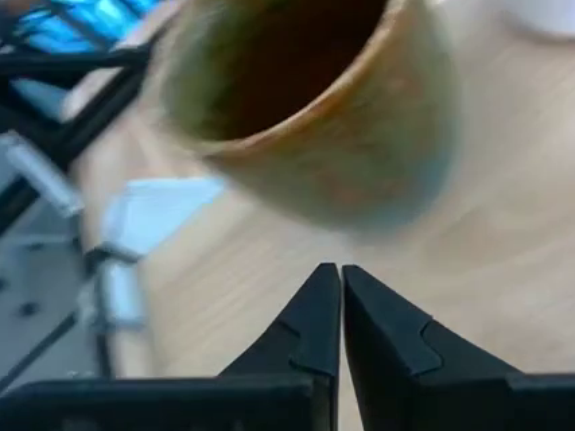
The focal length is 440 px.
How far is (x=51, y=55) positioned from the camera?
0.625m

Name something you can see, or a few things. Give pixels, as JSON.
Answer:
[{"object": "brown mug", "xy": [310, 88]}]

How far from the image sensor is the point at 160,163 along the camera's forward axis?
0.600m

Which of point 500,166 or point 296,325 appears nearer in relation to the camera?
point 296,325

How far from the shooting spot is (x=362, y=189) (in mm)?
148

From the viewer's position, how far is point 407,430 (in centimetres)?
6.5

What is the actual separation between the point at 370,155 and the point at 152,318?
204 mm

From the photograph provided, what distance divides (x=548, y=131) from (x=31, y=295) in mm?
2573

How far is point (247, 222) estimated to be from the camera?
269mm

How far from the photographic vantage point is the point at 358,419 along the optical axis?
0.191 meters

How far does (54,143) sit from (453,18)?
66.3cm

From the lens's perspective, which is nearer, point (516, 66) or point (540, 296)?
point (540, 296)

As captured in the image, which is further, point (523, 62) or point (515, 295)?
point (523, 62)

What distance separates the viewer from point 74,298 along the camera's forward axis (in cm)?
208.2

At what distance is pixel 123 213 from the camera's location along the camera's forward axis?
0.580 metres

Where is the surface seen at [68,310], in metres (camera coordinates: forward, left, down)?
(2.072, 1.007, 0.436)

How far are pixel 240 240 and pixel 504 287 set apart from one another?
14.8 centimetres

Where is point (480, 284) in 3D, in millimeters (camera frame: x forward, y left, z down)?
(183, -82, 29)
